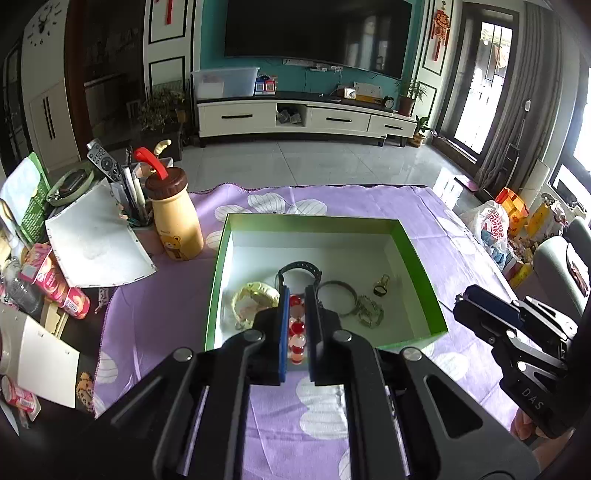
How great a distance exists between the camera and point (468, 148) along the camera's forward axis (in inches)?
82.33

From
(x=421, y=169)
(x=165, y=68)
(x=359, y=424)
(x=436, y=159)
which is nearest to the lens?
(x=359, y=424)

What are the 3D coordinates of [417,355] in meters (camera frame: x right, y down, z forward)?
(0.042, 0.042, 0.062)

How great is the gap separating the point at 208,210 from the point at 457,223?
24.17 inches

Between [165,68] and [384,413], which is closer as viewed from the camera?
[384,413]

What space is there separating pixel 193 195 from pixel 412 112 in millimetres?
2502

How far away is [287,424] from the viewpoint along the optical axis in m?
0.190

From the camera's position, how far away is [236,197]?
470mm

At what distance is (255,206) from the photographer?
0.449 meters

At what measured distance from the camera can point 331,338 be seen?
3.07 inches

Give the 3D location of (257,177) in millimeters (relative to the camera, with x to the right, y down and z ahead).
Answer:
(-238, -351, 1374)

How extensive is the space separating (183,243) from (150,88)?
1.906m

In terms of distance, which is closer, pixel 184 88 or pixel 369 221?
pixel 369 221

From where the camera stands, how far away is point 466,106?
75.10 inches

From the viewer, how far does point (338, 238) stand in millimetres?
371

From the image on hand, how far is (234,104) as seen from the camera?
4.702ft

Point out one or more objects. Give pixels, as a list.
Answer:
- metal bangle (337, 297)

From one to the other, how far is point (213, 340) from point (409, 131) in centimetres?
245.4
